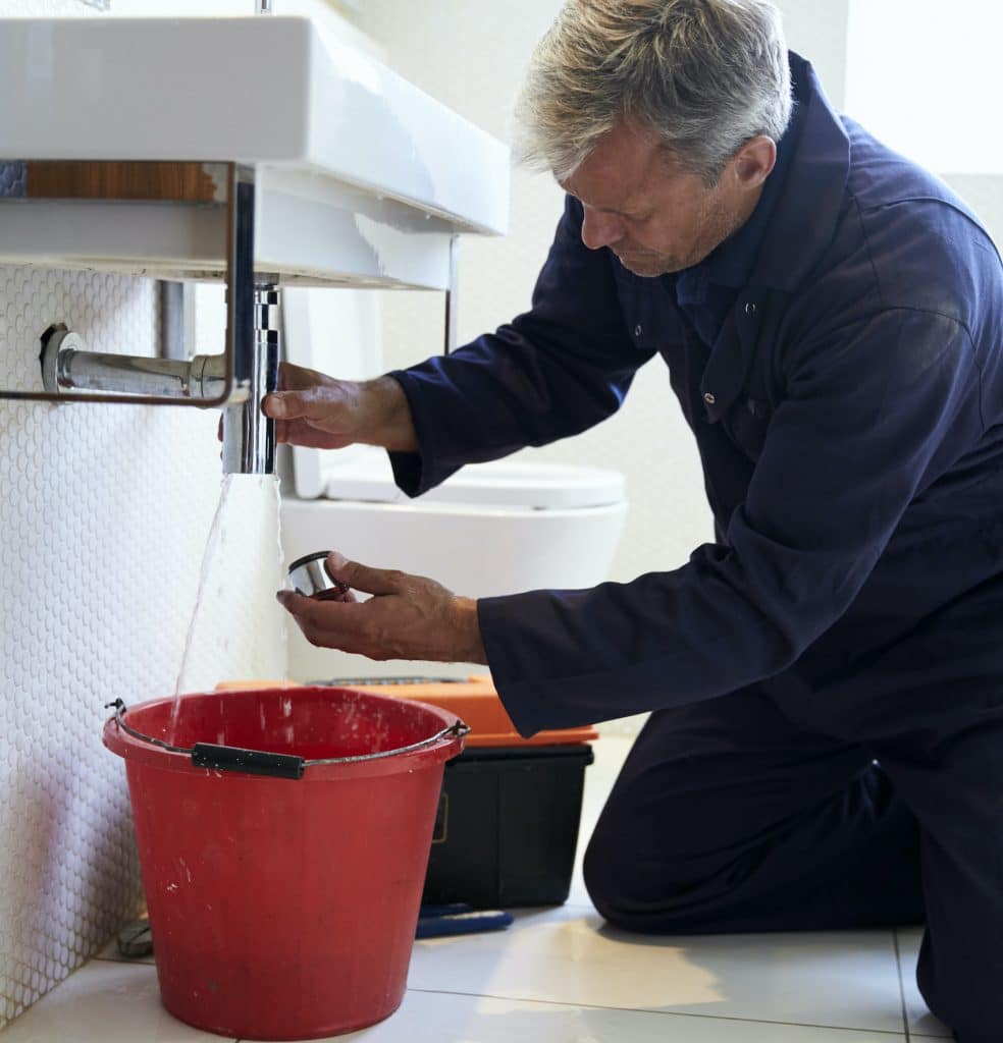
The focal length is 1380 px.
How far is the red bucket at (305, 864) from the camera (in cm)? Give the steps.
Endpoints: (102, 740), (463, 740)
True size ≈ 29.9 cm
Size in the image = 463 − 102 = 361 px
Distance from the camera = focal length × true size / size in the image = 1380 × 29.9 / 361 = 114.3 cm
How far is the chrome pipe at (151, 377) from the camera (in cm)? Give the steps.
Endpoints: (56, 371), (225, 378)
True size ≈ 13.9 cm
Size in the image = √((225 − 56)² + (378 − 371)²) = 169 px
Distance from the camera = focal length × true size / size in the image = 1380 × 13.9 / 169 = 113.5 cm
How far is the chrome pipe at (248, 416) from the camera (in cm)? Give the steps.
Endpoints: (257, 285), (252, 474)
True size ≈ 15.0 cm
Size in the image = √((257 − 252)² + (474 − 285)²) = 189 px
Distance from the camera = focal length × true size / size in the image = 1380 × 15.0 / 189 = 109.5 cm
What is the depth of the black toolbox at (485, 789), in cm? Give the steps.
Endpoints: (357, 682), (561, 905)
True size ≈ 32.5 cm
Size in the image = √((561 − 357)² + (905 − 682)²) = 302 px
Distance from the camera = focal length × true size / size in the image = 1380 × 32.5 / 302 = 148.5 cm
